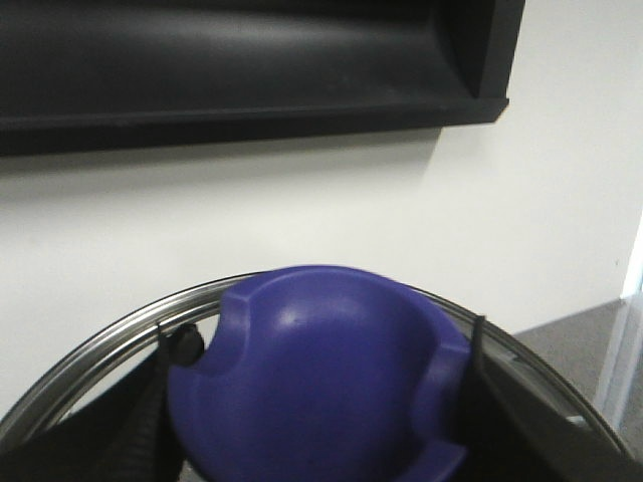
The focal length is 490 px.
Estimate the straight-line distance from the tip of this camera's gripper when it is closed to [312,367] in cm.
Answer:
0.6

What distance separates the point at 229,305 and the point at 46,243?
302 mm

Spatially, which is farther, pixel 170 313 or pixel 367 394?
pixel 170 313

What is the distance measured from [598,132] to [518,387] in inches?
24.98

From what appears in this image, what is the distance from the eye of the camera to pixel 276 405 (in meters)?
0.10

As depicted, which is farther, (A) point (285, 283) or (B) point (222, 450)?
(A) point (285, 283)

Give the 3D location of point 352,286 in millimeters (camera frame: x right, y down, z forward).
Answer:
(8, 16, 123)

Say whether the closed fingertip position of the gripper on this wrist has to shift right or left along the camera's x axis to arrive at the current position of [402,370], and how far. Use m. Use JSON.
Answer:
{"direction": "right", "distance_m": 0.018}

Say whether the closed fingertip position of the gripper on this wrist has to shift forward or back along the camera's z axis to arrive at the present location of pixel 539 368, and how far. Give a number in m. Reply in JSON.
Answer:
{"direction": "forward", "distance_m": 0.055}

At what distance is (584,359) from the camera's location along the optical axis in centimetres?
61.9

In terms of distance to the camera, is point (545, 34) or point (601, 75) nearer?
point (545, 34)

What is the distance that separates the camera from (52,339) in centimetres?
37.8

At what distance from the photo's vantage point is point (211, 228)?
1.361 ft

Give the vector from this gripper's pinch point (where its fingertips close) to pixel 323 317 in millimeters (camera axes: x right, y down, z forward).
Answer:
(1, -10, 3)

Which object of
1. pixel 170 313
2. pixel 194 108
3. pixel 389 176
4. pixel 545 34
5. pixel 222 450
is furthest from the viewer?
pixel 545 34

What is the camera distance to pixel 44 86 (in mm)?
290

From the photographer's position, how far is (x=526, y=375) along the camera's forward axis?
173 millimetres

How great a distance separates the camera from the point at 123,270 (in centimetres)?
38.8

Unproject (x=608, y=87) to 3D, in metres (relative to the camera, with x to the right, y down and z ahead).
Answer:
(0.346, -0.161, 0.605)

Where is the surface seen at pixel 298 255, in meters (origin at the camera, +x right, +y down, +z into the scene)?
(-0.022, 0.033, 0.466)

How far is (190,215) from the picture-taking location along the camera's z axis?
403mm

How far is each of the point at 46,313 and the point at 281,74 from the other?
0.25 m

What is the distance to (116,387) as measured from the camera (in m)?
0.08

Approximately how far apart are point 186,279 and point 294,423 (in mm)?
334

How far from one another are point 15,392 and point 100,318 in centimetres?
7.9

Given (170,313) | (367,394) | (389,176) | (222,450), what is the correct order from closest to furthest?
(222,450) < (367,394) < (170,313) < (389,176)

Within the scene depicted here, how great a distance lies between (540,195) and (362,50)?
0.33 meters
